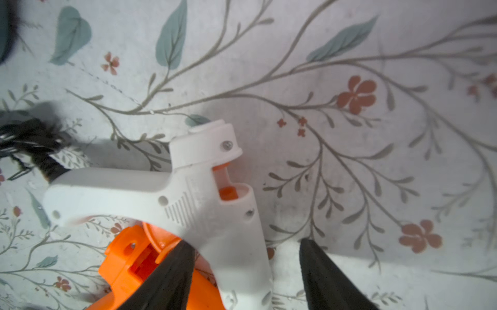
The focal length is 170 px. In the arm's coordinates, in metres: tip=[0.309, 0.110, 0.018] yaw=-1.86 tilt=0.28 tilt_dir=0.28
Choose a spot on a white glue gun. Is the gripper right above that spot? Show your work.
White glue gun: pixel (176, 201)
Where the gripper would land: (247, 250)
Offset right in the picture ≈ -0.031 m
Offset up in the picture ≈ 0.033 m
Picture right, in the arm's axes = (cos(yaw), sin(yaw)) = (cos(-1.86), sin(-1.86)) = (-0.285, -0.958)
Picture up, in the arm's axes = (-sin(yaw), cos(yaw)) = (0.958, -0.285)
Move = offset right × picture right + offset up × picture up = -0.031 × (-0.285, -0.958) + 0.033 × (0.958, -0.285) = (0.040, 0.020) m
Target = tip + move = (0.309, 0.110) + (0.040, 0.020) = (0.349, 0.130) m
Distance to move = √(0.040² + 0.020²) = 0.045 m
Lined up (within 0.02 m)? 0.045 ≥ 0.02, so no
